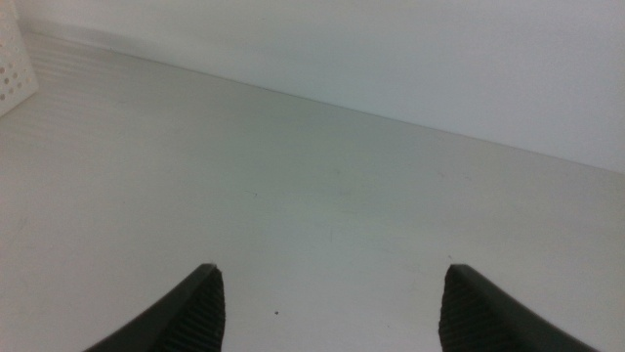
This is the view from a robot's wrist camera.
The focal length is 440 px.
Depth reading at the spot at pixel [24, 190]?
Answer:
Roughly 51.5 cm.
I need to know: is the spot at pixel [130, 197] over 100 cm from the camera?
Answer:
no
Say the depth of the spot at pixel [96, 321].
Answer:
Approximately 40.1 cm.
what depth is the spot at pixel [312, 311] at
Answer:
Roughly 41.4 cm from the viewpoint.
Can you tell me whether the spot at pixel [356, 258] or the spot at pixel [26, 44] is closer to the camera?
Answer:
Closer: the spot at pixel [356, 258]
how far is the spot at pixel [130, 197] from the spot at pixel [96, 321] in real life
Answer:
Looks like 15.4 cm.
Depth of the spot at pixel [113, 206] from the viewer?
Answer:
Roughly 50.1 cm.
From the spot at pixel [24, 190], how far is the spot at pixel [312, 311]?
Answer:
About 36.6 cm apart.
